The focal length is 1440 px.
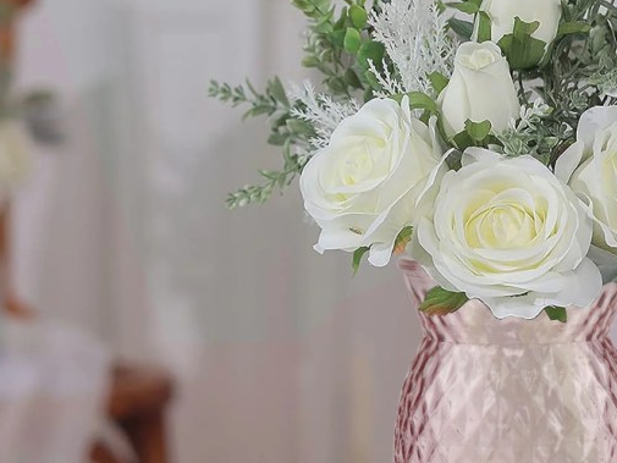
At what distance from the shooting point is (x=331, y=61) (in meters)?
0.87

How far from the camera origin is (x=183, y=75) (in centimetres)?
208

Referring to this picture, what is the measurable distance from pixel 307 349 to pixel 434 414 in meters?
1.19

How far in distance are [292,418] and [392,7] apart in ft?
4.40

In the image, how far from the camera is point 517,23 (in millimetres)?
749

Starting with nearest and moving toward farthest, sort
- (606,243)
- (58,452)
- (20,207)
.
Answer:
(606,243)
(58,452)
(20,207)

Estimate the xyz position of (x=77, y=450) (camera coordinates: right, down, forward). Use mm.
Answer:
(-292, 277, 1820)

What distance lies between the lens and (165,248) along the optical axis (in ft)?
6.95

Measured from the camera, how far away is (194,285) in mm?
2107

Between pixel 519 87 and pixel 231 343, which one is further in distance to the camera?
pixel 231 343

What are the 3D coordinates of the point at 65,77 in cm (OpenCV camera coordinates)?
(-36, -23, 216)

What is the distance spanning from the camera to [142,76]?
2.12 m

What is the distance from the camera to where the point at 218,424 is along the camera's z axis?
2118mm

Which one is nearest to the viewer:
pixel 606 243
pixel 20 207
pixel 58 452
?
pixel 606 243

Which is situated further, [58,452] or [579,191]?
[58,452]

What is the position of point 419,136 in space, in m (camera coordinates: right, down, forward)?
(0.06, -0.05, 0.75)

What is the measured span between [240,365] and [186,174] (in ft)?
0.95

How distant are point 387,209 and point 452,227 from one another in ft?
0.11

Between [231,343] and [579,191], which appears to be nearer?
[579,191]

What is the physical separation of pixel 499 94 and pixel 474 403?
179mm

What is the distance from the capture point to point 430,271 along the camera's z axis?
762 mm

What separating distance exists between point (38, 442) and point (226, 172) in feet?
1.60

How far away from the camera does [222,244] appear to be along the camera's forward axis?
81.8 inches
